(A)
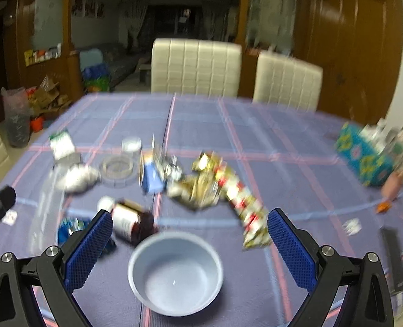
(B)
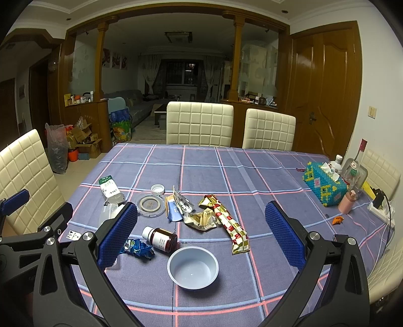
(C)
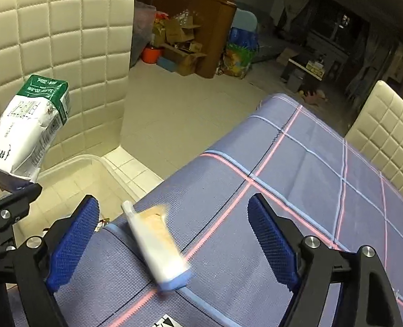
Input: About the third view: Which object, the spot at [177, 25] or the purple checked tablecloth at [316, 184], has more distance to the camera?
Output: spot at [177, 25]
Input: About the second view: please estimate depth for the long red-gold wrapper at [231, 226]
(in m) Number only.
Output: 0.327
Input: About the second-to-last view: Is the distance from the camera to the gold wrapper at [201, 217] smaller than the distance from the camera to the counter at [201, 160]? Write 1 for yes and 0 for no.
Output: 1
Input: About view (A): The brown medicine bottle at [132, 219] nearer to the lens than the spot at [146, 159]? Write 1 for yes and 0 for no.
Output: 1
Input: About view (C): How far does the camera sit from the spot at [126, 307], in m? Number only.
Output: 0.142
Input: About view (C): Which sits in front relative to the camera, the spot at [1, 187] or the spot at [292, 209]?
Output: spot at [1, 187]
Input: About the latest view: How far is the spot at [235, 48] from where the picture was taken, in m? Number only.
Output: 2.266
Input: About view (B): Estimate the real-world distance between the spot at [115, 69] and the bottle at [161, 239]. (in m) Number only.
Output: 4.717
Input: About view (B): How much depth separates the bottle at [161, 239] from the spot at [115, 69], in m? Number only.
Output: 3.045
